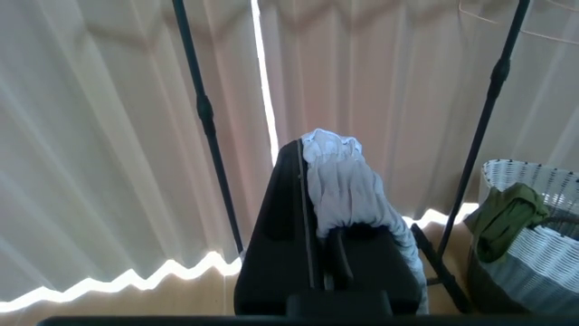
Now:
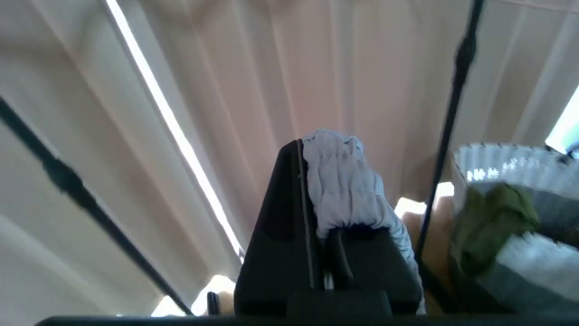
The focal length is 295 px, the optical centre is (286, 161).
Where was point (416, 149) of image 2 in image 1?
[449, 161]
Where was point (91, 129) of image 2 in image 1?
[209, 93]
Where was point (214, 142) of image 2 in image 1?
[290, 119]
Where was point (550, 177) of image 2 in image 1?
[569, 196]
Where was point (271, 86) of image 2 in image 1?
[342, 82]
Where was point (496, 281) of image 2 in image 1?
[508, 274]
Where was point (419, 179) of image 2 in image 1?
[447, 193]
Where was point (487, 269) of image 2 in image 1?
[499, 258]
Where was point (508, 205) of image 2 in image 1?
[523, 197]
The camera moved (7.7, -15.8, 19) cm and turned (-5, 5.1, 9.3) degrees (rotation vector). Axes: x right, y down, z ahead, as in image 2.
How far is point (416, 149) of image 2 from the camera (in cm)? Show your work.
Match in image 1: (449, 161)
Lens distortion: small
With the camera's turn undone = (449, 161) rotated by (5, -5.1, -9.3) degrees = (413, 112)
Disparity in y = 112 − 149 = -37 px
Pixels from centre = 112 − 161 = -49 px
Depth = (focal length × move down − pixels from centre × move ahead) ÷ disparity = (295 × (-15.8) − (-49) × 19) ÷ (-37) = (-4661 − (-931)) ÷ (-37) = -3730 ÷ (-37) = 100.8 cm
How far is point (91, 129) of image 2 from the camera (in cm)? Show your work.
Match in image 1: (209, 93)
Lens distortion: small
With the camera's turn undone = (209, 93) rotated by (5, -5.1, -9.3) degrees = (165, 79)
Disparity in x = 165 − 91 = 74 px
Pixels from centre = 165 − 286 = -121 px
Depth = (focal length × move right − pixels from centre × move ahead) ÷ disparity = (295 × 7.7 − (-121) × 19) ÷ 74 = (2271.5 − (-2299)) ÷ 74 = 4570.5 ÷ 74 = 61.8 cm
